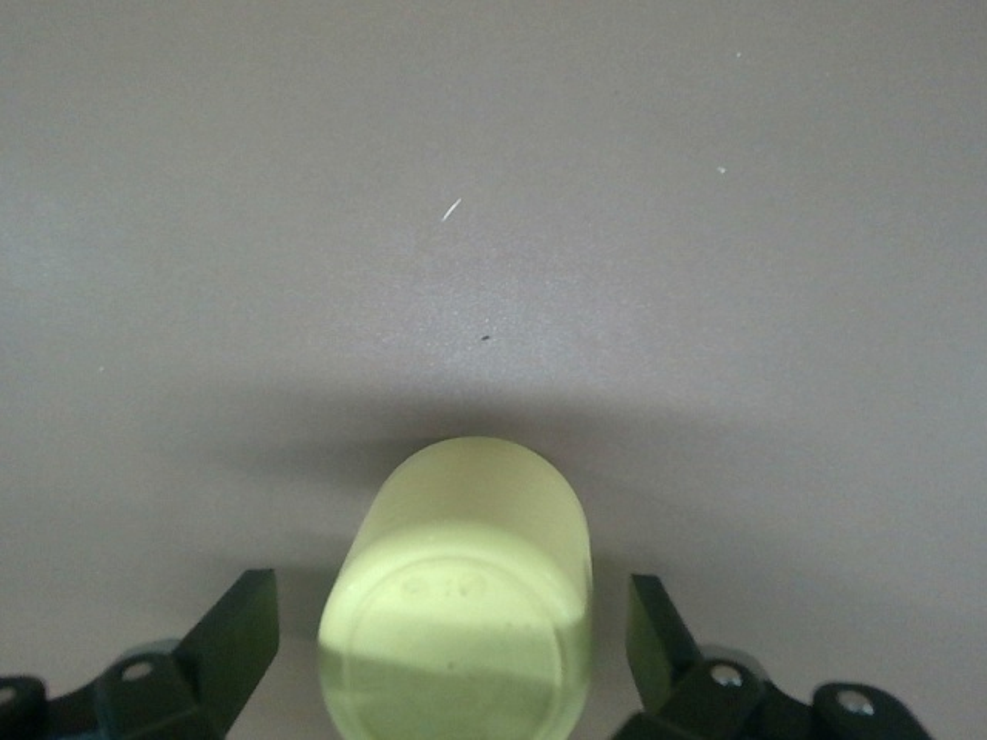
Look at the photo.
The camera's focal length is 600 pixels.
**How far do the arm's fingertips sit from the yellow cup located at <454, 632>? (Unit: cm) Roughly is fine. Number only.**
5

